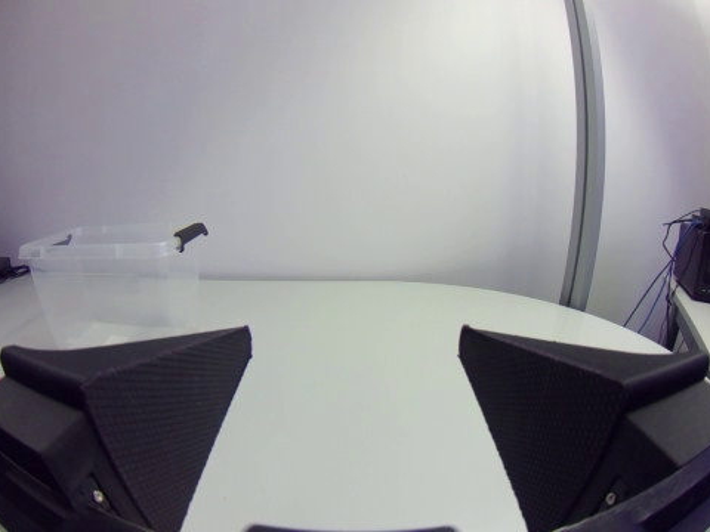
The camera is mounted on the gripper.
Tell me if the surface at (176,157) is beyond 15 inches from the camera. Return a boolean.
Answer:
true
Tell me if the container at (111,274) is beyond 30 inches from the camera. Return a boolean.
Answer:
false
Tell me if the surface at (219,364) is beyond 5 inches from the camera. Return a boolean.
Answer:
false
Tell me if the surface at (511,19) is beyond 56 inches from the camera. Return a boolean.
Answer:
false
